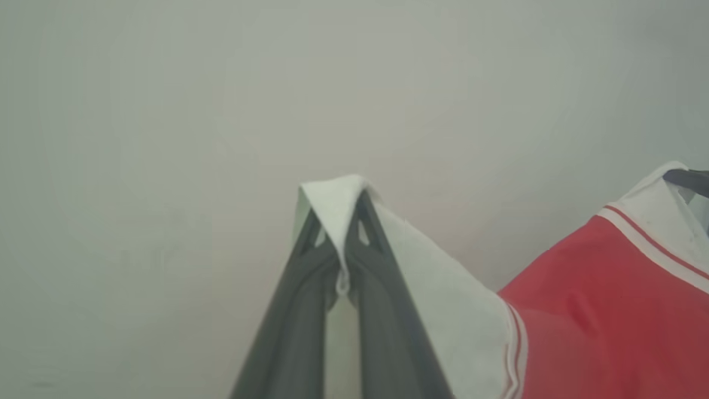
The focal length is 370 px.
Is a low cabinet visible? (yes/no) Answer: no
what is distance of the pale wall located at (101, 100) to the camera
If it isn't there, say "n/a". Answer: 27.6 cm
